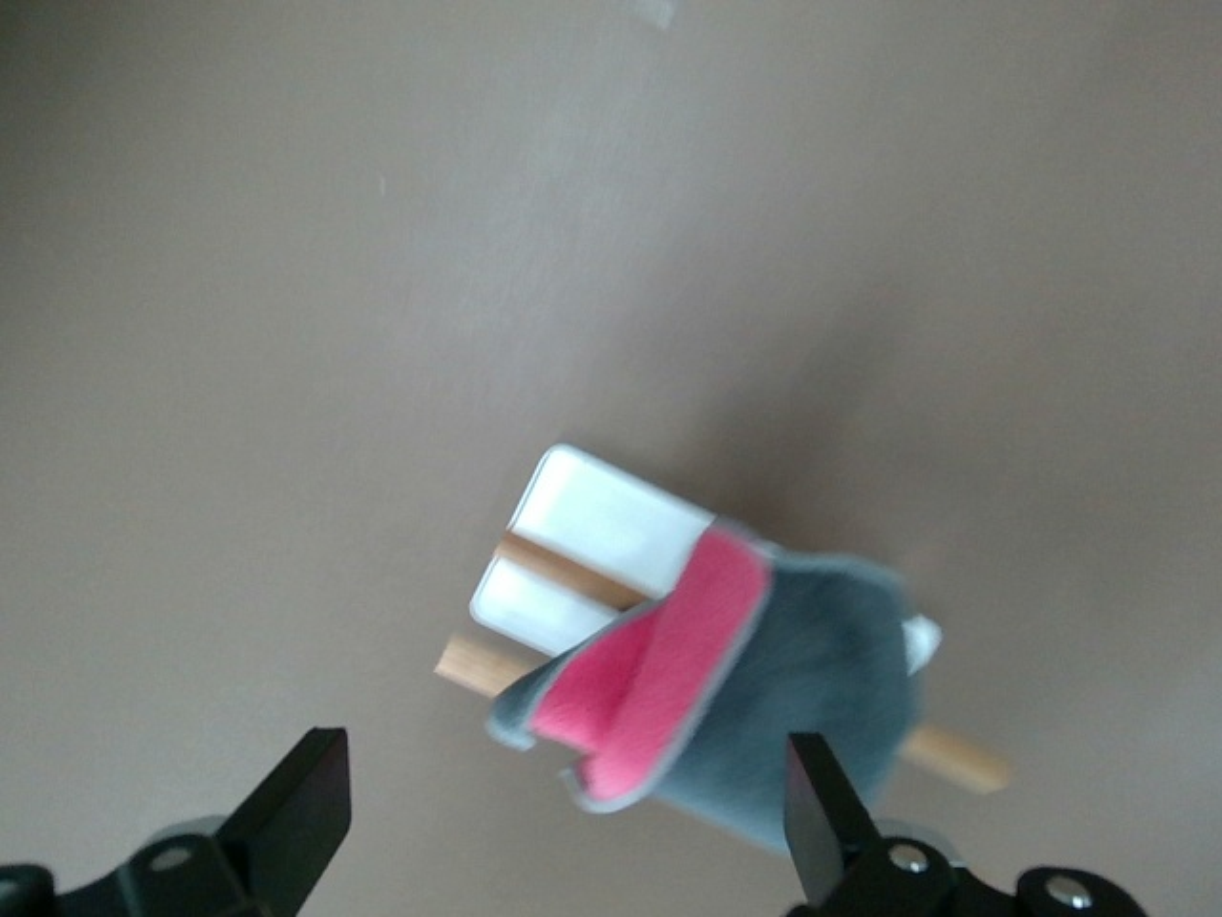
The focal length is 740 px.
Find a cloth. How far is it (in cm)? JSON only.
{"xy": [770, 644], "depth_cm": 29.6}
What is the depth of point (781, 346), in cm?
38.0
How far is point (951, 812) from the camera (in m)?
0.426
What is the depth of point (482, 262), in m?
0.371
